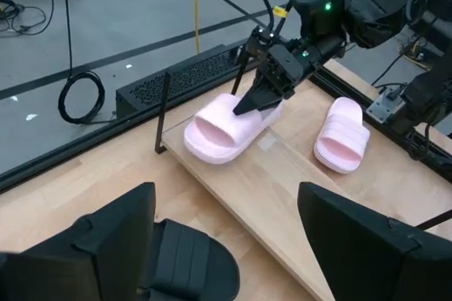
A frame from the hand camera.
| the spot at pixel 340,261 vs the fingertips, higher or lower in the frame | Lower. |
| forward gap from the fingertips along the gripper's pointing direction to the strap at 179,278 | 17 cm. |
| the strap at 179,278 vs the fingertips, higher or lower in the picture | Lower. |
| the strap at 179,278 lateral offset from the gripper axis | Left: 4 cm. |
